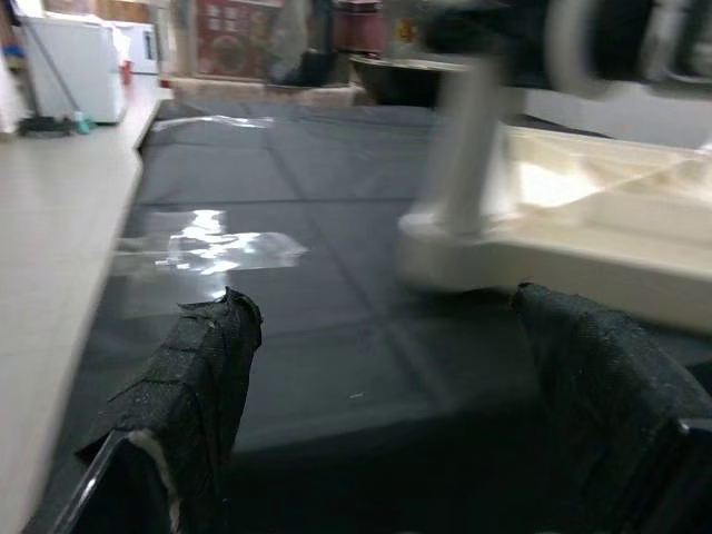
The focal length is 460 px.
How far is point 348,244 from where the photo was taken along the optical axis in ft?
1.128

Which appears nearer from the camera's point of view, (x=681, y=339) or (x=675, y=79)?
(x=675, y=79)

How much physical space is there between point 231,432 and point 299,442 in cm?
10.2

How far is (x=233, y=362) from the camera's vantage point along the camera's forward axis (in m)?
0.083

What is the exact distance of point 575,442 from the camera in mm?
77

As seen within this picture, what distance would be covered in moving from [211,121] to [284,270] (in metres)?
0.471

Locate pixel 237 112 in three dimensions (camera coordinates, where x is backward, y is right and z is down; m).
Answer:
(-0.749, -0.205, -0.256)

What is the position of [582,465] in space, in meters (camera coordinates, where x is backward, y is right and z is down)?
(-0.074, 0.036, 0.033)

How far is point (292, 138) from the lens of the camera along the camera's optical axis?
0.633 meters

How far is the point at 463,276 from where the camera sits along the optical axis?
0.877 feet

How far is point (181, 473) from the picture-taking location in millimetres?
65

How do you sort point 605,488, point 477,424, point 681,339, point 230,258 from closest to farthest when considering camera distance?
point 605,488, point 477,424, point 681,339, point 230,258

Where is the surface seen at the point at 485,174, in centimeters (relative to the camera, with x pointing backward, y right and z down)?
(-22.9, 6.3, -4.7)

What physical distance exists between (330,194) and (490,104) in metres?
0.250

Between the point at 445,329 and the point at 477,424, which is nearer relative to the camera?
the point at 477,424

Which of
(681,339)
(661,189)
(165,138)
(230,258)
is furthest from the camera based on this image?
(165,138)

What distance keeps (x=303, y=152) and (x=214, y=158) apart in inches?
4.38

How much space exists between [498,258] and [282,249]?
150mm

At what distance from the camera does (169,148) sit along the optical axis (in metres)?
0.528

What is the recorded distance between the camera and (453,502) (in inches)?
8.04

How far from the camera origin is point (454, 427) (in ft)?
0.651

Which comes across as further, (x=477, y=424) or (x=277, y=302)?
(x=277, y=302)

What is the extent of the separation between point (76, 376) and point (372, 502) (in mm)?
137
